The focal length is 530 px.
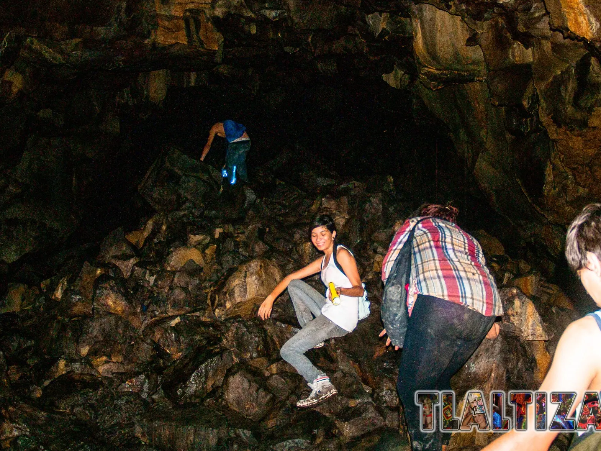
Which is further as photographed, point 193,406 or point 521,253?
point 521,253

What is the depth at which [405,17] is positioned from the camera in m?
6.40

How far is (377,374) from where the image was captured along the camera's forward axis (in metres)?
4.38

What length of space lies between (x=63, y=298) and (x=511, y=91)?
5946mm

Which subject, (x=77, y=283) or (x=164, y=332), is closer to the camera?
(x=164, y=332)

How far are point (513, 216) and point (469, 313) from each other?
5.41 meters

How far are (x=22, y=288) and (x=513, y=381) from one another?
7237mm

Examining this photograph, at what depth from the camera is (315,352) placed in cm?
463

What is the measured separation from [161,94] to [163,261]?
3.36 meters

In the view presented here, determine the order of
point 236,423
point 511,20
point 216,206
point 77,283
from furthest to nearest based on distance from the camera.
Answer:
point 216,206, point 77,283, point 511,20, point 236,423

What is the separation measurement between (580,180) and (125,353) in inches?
205

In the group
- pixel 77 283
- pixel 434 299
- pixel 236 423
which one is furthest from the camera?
pixel 77 283

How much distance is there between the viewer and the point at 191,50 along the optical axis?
23.8ft

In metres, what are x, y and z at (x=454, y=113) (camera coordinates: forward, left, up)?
(7.70, -2.31, 1.67)

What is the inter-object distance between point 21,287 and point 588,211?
845 centimetres

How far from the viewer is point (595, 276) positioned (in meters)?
1.49

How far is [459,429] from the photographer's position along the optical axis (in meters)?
2.54

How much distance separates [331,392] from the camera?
4025 mm

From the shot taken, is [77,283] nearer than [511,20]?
No

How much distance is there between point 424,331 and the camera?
2672mm

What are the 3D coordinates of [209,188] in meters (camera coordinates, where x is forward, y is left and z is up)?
(8.55, 1.45, 0.60)

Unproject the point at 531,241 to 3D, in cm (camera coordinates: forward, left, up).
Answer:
(733, -331, -24)

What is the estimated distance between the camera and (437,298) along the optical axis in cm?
266
